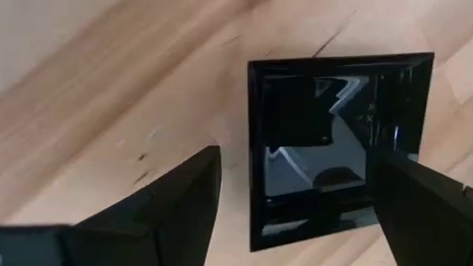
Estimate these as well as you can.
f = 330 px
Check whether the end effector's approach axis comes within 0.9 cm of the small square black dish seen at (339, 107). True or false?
false
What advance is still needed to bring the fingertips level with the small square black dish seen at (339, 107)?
0.7 cm
